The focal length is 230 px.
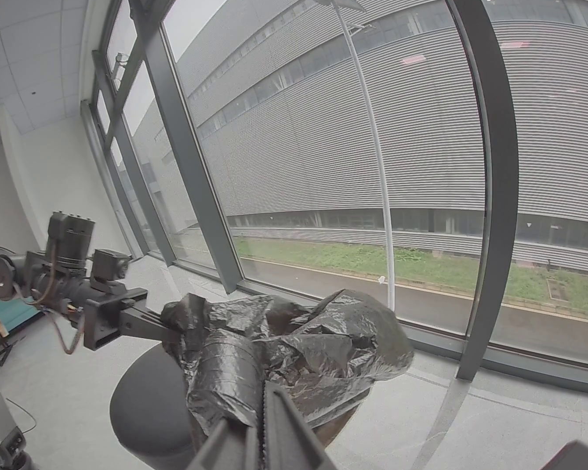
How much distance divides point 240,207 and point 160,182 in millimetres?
1174

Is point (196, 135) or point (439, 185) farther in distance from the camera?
point (196, 135)

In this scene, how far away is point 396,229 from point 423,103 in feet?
1.258

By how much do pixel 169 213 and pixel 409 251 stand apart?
6.782ft

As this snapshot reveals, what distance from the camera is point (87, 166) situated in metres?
2.738

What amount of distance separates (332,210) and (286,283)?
55.3 cm

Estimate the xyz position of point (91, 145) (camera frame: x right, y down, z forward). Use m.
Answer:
(-3.189, -1.593, 2.742)

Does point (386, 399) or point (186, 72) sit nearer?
point (386, 399)

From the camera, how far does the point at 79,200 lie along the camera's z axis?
8.631 feet

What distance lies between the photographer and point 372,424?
54.9 centimetres

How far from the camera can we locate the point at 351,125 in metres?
0.706

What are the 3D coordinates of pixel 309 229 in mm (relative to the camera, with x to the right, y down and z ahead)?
(66, -22, 999)

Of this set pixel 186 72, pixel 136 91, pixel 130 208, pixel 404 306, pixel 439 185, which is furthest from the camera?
pixel 130 208

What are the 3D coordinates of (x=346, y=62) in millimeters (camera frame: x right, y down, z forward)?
(176, -529, 623)

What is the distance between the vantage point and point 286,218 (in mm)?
1063

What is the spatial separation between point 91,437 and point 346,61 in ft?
5.778

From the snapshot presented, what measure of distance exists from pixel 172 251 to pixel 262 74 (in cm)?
218.7

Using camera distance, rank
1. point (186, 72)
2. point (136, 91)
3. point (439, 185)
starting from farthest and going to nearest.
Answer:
point (136, 91), point (186, 72), point (439, 185)

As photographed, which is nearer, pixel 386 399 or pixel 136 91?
pixel 386 399

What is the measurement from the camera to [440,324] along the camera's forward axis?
0.749 metres

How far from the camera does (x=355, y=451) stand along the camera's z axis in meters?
0.477

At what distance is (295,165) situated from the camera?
91.6 centimetres

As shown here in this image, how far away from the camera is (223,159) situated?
120.3 cm
